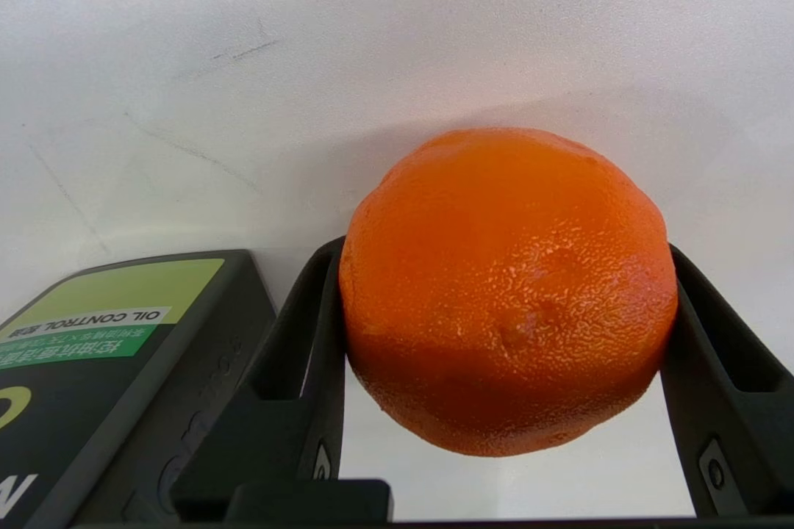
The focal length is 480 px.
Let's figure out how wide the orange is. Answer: Close to 0.065m.
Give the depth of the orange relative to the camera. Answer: It's about 0.079m away.
